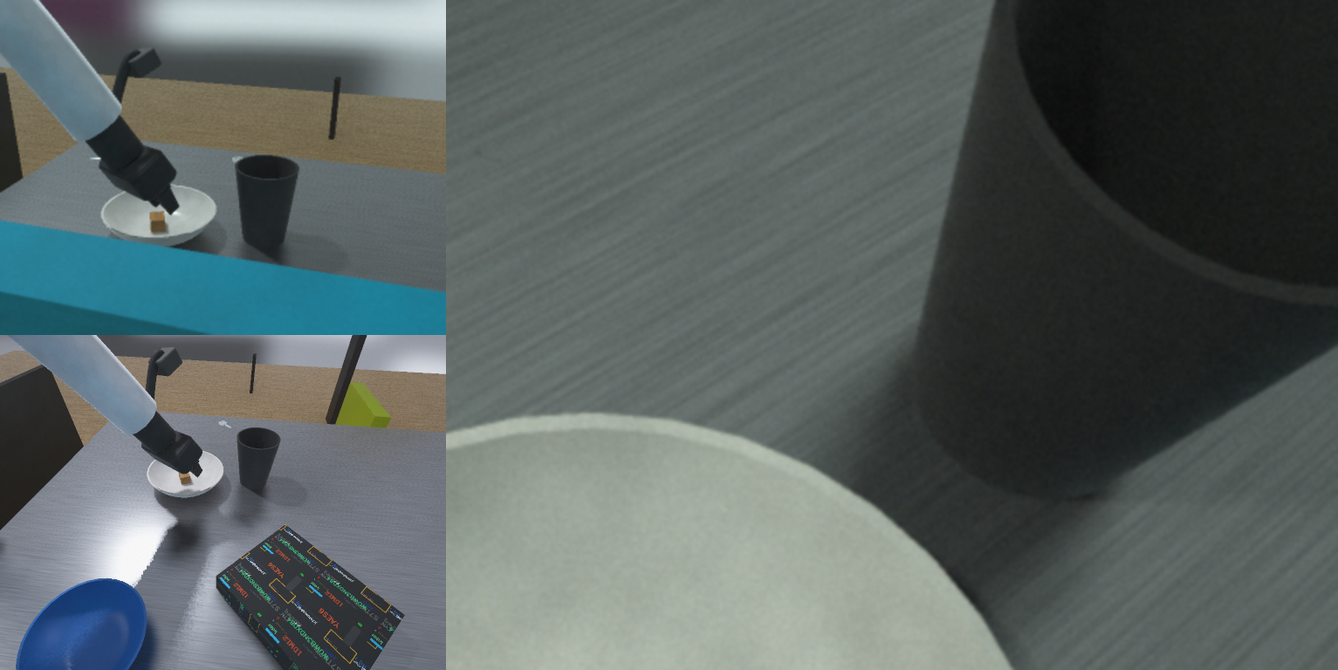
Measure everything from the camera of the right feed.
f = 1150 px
Estimate the distance that separates the point at (1036, 145) and the cup at (1215, 135).
(A) 17.5 centimeters (B) 8.9 centimeters
-> B
Checking: how far is the point at (1036, 145) from my camera right now?
(A) 5.4 centimeters (B) 17.0 centimeters (C) 9.6 centimeters (D) 30.1 centimeters
-> B
Tell me how far into the scene the point at (608, 342) sits, measured from the camera.
(A) 55.1 centimeters (B) 26.0 centimeters (C) 116.5 centimeters
-> B
What's the depth to the cup at (1215, 135)?
(A) 24.5 centimeters (B) 37.9 centimeters (C) 15.8 centimeters
-> A
What distance is the point at (634, 170) from the camera at?
(A) 7.5 centimeters (B) 28.5 centimeters (C) 14.6 centimeters
-> B
the depth at the point at (1121, 507)?
(A) 18.1 centimeters (B) 26.8 centimeters
-> B
